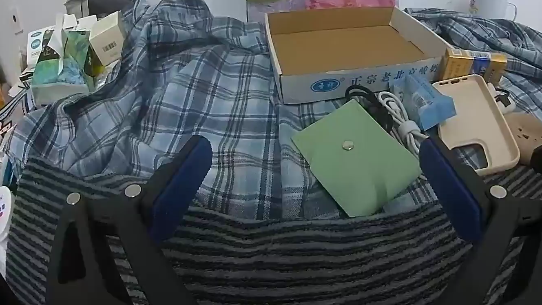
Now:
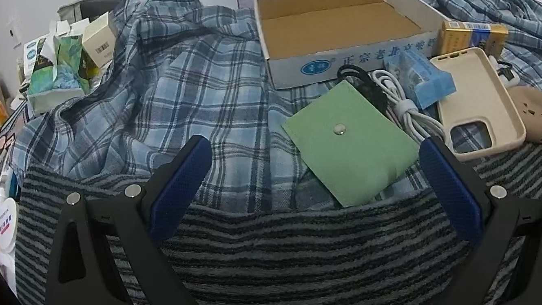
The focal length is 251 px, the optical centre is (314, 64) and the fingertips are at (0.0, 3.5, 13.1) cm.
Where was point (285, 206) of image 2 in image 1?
[296, 215]
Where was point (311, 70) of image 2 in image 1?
[320, 88]
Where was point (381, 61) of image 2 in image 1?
[386, 83]
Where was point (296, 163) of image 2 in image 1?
[305, 175]
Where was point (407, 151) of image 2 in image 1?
[409, 168]
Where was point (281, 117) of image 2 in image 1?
[291, 130]
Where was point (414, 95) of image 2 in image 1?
[417, 117]
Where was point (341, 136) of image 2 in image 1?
[349, 152]
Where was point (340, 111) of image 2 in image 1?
[348, 128]
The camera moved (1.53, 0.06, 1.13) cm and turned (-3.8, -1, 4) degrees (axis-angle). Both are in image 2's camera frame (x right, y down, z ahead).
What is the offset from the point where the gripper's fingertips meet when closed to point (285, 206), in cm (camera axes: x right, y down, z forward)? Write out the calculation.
Match in image 1: (296, 215)
Lens distortion: too large to triangulate
Depth ~ 14.2 cm
Right of the camera ~ -1.9 cm
Down from the camera ~ 9.2 cm
Offset = (right, down, depth) - fingertips = (-1.9, 9.2, 14.2) - (0.0, 3.5, 13.1) = (-1.9, 5.7, 1.1) cm
Would the fingertips close on that exact spot? no
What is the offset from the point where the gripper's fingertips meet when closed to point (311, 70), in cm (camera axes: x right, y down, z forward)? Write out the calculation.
Match in image 1: (320, 88)
Lens distortion: small
With the camera's turn undone = (320, 88) rotated by (3.8, 1, -4) degrees = (325, 71)
Shift in x = 325 - 311 = 14 px
Pixels from centre = 325 - 314 = 11 px
Depth = (focal length * move right - pixels from centre * move ahead) / shift = (251 * 1.53 - 11 * 1.13) / 14 = (384.03 - 12.43) / 14 = 371.6 / 14 = 26.5 cm
Right of the camera = (x - centre x) * depth / focal length = (311 - 314) * 26.5 / 251 = -0.3 cm
Down from the camera = (y - centre y) * depth / focal length = (70 - 64) * 26.5 / 251 = 0.6 cm
Offset = (right, down, depth) - fingertips = (-0.3, 0.6, 26.5) - (0.0, 3.5, 13.1) = (-0.3, -2.9, 13.4) cm
Would the fingertips close on that exact spot? no
